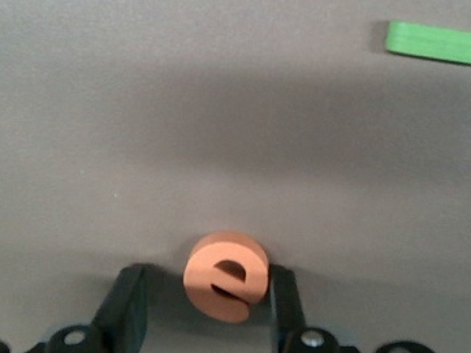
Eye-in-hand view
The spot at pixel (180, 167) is zero millimetres above the work surface.
